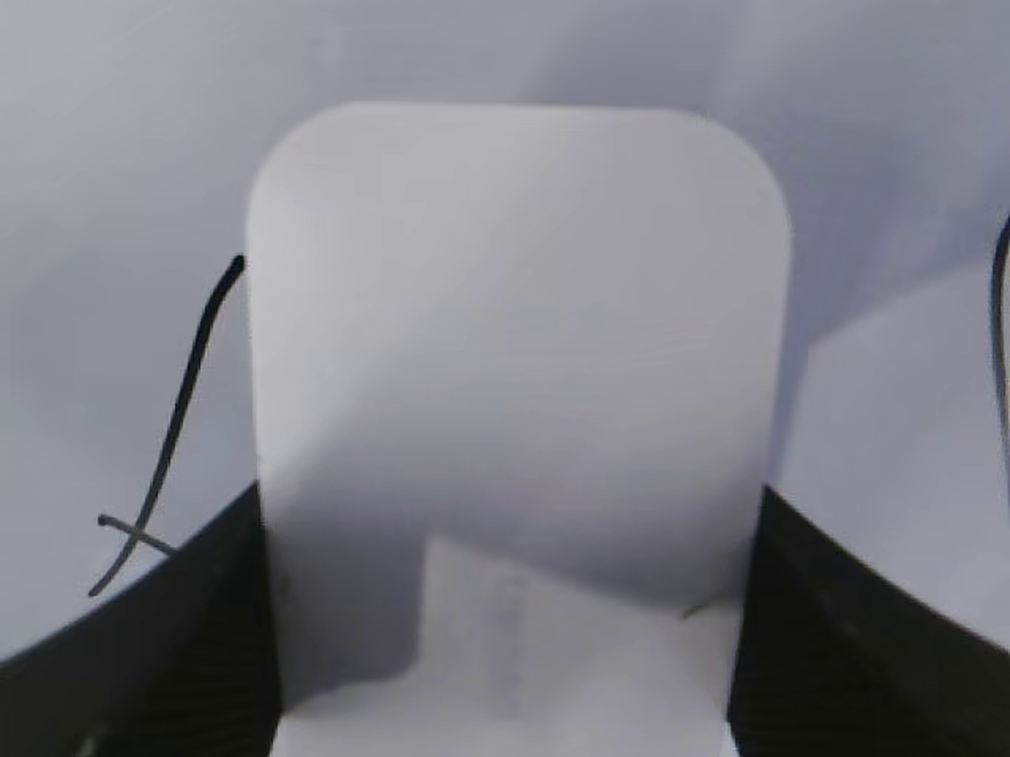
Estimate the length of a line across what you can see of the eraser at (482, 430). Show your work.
Actual size ~ 5.9 cm
Opposite edges: (256, 430), (770, 430)
Size in the image = 770 - 256 = 514 px
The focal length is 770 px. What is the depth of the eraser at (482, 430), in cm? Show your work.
Distance = focal length * actual size / size in the image = 770 * 5.9 / 514 = 8.8 cm
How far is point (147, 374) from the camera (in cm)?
14.7
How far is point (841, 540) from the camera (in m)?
0.165
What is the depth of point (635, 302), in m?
0.085
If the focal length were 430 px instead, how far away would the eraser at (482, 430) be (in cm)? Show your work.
Distance = focal length * actual size / size in the image = 430 * 5.9 / 514 = 4.9 cm
